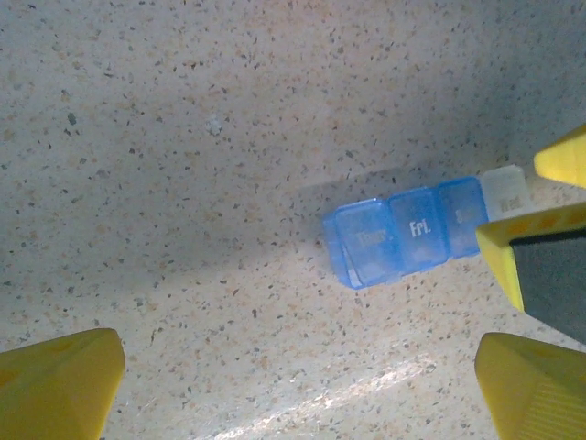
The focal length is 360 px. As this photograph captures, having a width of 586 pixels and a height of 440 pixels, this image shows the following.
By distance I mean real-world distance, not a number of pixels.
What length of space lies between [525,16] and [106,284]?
0.293 m

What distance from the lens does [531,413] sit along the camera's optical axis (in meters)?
0.070

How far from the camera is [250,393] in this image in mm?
174

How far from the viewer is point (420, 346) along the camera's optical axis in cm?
19.6

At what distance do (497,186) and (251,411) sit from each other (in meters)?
0.177

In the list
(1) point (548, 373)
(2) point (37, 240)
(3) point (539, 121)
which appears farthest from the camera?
(3) point (539, 121)

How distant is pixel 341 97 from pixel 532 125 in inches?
5.09

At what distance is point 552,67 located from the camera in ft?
0.759

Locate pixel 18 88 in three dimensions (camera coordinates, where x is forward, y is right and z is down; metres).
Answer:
(0.158, -0.123, -0.059)

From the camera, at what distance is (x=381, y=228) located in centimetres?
17.3

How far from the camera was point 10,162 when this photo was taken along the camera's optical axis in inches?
6.13

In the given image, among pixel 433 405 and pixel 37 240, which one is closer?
pixel 37 240

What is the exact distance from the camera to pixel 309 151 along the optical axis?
0.189 meters

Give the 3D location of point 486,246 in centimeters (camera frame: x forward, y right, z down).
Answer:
(16.0, 8.8, 1.2)

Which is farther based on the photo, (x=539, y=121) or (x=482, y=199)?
(x=539, y=121)

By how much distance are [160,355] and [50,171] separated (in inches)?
3.83

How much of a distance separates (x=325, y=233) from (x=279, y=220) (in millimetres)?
25

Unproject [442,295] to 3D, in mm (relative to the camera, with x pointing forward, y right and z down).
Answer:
(202, 85, 43)

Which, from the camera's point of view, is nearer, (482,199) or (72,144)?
(72,144)

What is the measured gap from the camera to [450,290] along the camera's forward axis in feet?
0.666

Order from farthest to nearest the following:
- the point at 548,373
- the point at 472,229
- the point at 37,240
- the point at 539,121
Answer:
the point at 539,121 > the point at 472,229 > the point at 37,240 > the point at 548,373

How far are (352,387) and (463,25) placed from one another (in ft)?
0.729

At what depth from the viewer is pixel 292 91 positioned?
0.618ft
